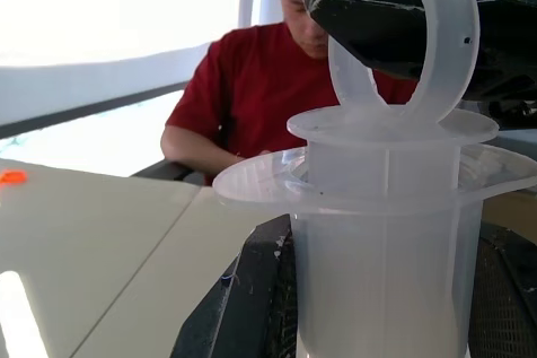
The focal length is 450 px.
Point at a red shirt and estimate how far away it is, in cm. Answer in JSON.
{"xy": [254, 79], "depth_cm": 95.9}
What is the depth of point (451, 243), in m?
0.079
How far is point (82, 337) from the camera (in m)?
0.331
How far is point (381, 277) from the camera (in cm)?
8.1
